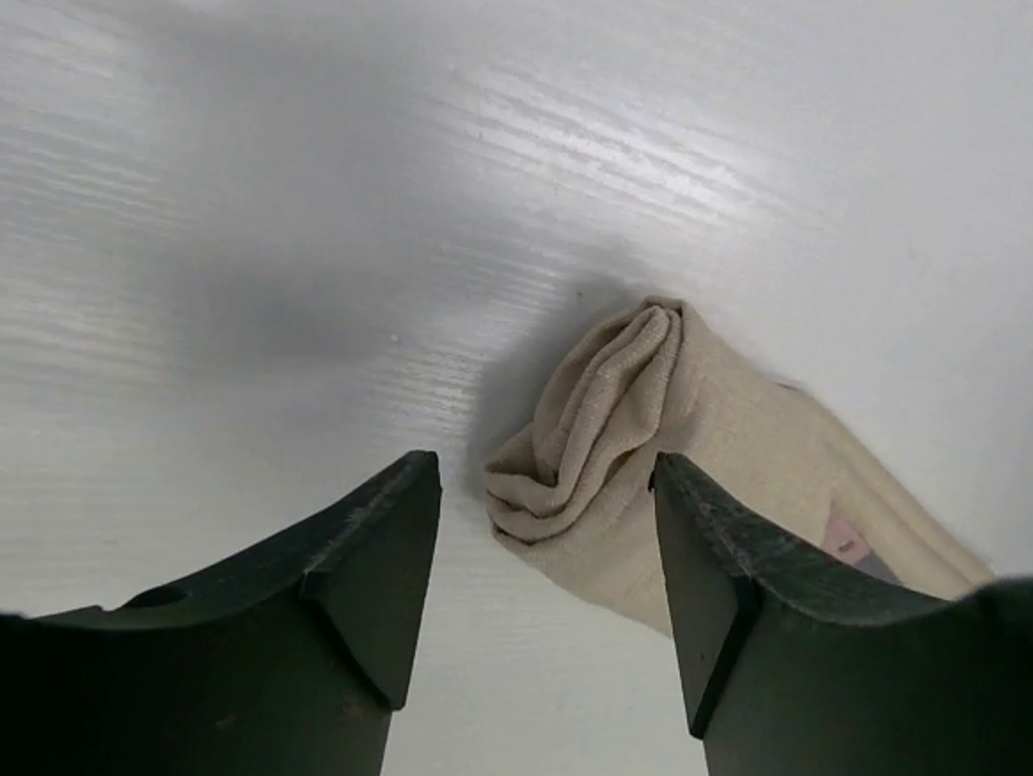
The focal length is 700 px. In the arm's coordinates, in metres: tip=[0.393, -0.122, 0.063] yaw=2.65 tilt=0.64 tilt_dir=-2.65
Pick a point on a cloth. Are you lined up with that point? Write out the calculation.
Cloth: pixel (652, 384)
Where the gripper would land, going straight down: (484, 390)
Error right in the image ≈ 0.038 m
Error up in the image ≈ 0.006 m
Image right, in the arm's axes = (cos(yaw), sin(yaw)) = (cos(2.65), sin(2.65)) = (-0.882, 0.472)
Image up, in the arm's axes = (-sin(yaw), cos(yaw)) = (-0.472, -0.882)
Move = error right × image right + error up × image up = 0.038 × (-0.882, 0.472) + 0.006 × (-0.472, -0.882) = (-0.036, 0.013) m
Target = tip + move = (0.393, -0.122) + (-0.036, 0.013) = (0.357, -0.109) m
Distance to move = √((-0.036)² + 0.013²) = 0.038 m
Lined up (within 0.02 m)? 0.038 ≥ 0.02, so no
